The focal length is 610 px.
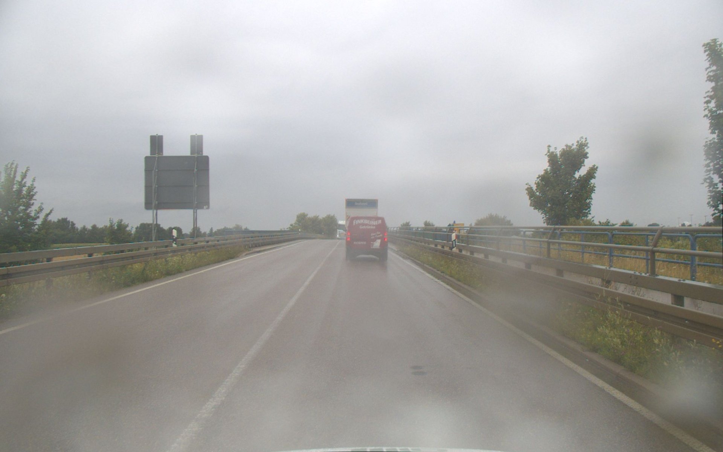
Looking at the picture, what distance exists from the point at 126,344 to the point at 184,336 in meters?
0.79

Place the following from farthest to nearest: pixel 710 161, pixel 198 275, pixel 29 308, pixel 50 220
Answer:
pixel 50 220 > pixel 198 275 > pixel 710 161 > pixel 29 308

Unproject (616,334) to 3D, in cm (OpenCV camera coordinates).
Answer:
(308, 132, 750)

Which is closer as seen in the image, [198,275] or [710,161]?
[710,161]

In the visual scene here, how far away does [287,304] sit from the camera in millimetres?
11590

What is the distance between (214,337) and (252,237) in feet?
99.6

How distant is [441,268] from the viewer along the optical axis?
19.7 m

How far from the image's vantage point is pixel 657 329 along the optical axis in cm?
738

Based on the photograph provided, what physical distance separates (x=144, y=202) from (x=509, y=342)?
77.9ft

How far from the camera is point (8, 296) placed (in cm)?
1054

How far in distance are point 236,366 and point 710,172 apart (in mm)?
14299

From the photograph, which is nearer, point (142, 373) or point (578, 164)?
point (142, 373)

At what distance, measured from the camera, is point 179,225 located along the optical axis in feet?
67.5

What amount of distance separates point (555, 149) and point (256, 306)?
1082 inches

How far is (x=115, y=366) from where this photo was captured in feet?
21.1

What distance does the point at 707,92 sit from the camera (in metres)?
15.6

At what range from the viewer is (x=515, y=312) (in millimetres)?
10486

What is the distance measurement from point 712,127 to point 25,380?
52.2ft

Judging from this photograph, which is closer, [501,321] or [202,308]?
[501,321]

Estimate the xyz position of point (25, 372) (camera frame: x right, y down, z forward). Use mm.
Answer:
(-3475, 1450, 6174)

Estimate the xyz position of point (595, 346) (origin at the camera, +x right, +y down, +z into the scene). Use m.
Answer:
(2.73, 1.41, 7.27)

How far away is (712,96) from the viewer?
1555 centimetres

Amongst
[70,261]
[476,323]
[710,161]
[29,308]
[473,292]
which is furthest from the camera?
[710,161]
